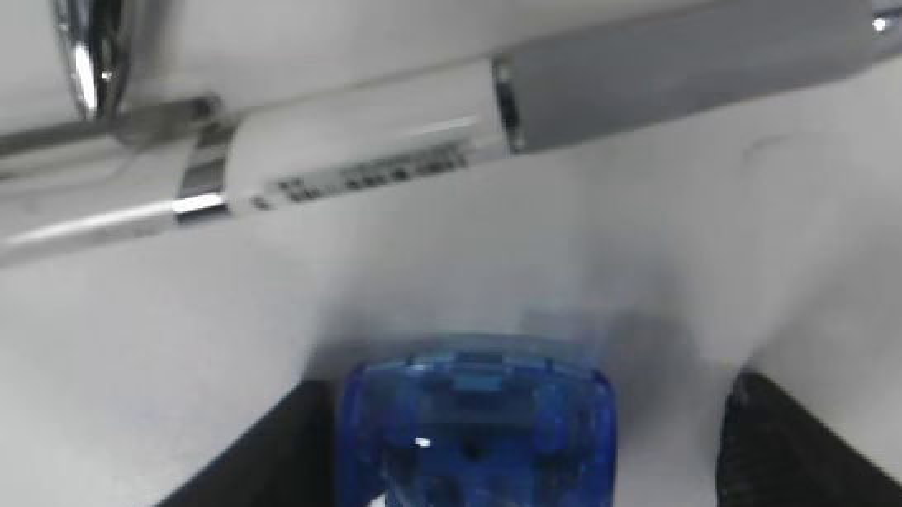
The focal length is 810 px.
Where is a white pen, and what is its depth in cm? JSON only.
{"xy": [177, 165], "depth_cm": 9.3}
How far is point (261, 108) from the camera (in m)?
0.10
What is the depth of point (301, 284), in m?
0.11
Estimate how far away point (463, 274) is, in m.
0.11
